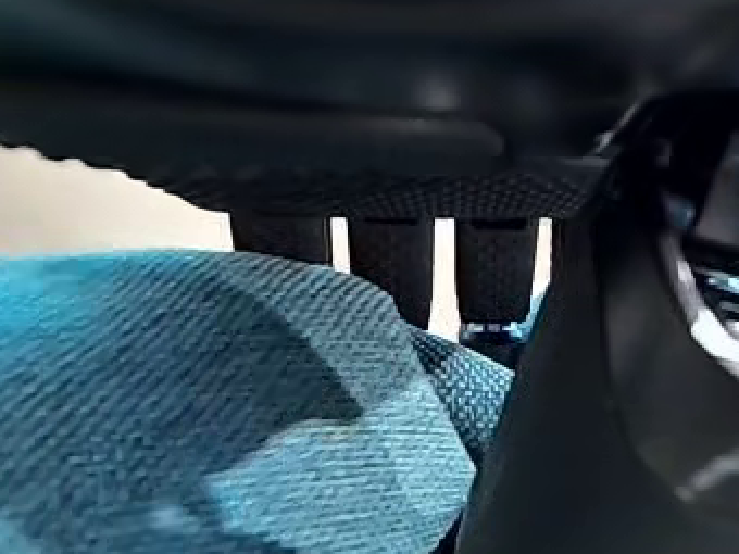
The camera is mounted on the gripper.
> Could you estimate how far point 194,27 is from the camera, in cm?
Maybe 5.9cm.
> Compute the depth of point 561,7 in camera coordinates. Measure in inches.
2.0in or so.
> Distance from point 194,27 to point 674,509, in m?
~0.061m
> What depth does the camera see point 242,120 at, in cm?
Close to 6.6cm.
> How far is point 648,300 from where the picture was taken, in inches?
2.2in, roughly.
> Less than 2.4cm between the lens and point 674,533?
no
